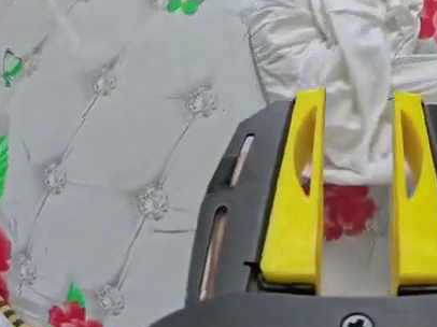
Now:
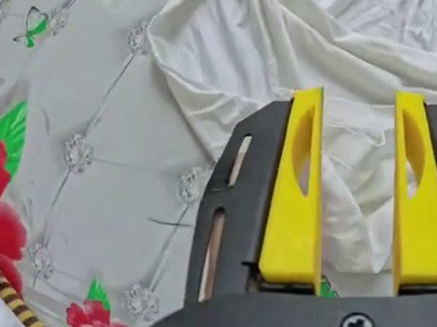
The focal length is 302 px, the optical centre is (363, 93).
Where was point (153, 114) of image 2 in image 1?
[115, 145]
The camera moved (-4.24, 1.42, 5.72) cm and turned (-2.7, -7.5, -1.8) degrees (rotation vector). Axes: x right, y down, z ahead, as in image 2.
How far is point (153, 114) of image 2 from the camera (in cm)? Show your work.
Match in image 1: (115, 145)
Lens distortion: too large to triangulate
Estimated depth ≈ 20.1 cm
